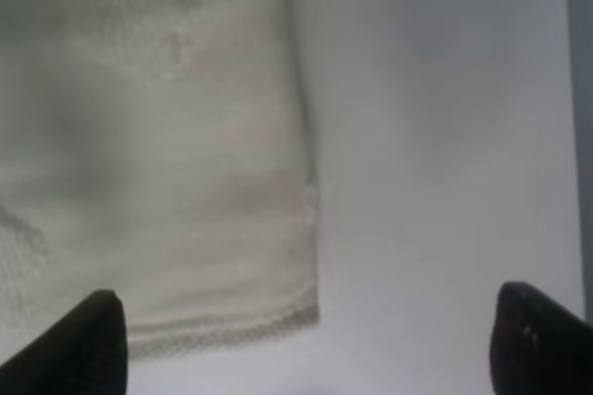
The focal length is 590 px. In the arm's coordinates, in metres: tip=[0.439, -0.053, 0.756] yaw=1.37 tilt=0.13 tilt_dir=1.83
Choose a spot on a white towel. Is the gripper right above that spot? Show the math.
White towel: pixel (140, 166)
Spot straight below the gripper: (282, 233)
Gap right in the image ≈ -0.036 m
Gap up in the image ≈ 0.020 m
Image right, in the arm's axes = (cos(yaw), sin(yaw)) = (cos(1.37), sin(1.37)) = (0.199, 0.980)
Image up, in the arm's axes = (-sin(yaw), cos(yaw)) = (-0.980, 0.199)
Move = gap right × image right + gap up × image up = -0.036 × (0.199, 0.980) + 0.020 × (-0.980, 0.199) = (-0.027, -0.031) m
New position = tip + move = (0.439, -0.053) + (-0.027, -0.031) = (0.412, -0.084) m
Length of the move = √((-0.027)² + (-0.031)²) = 0.041 m
Lined up (within 0.02 m)? 0.041 ≥ 0.02, so no
